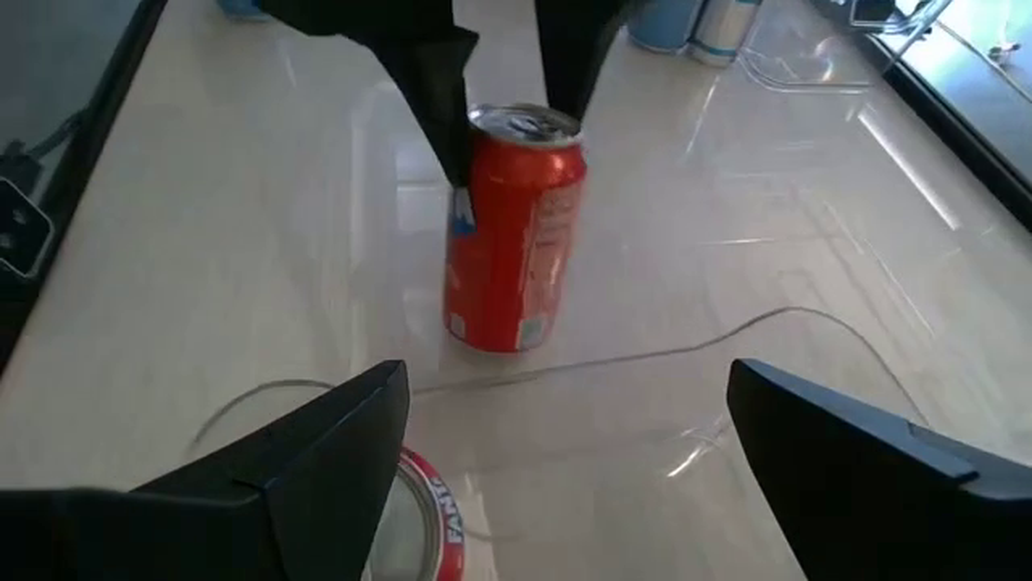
Operator: How broad is the red can near (513, 212), in centimeters? Round it.
Robot: 6 cm.
Operator: Estimate the physical length of the red can near (513, 212) from the picture. In centimeters, please. Round it.
Robot: 13 cm.
Operator: Do you think the red can near (513, 212) or the blue can near (661, 25) is closer to the camera?
Robot: The red can.
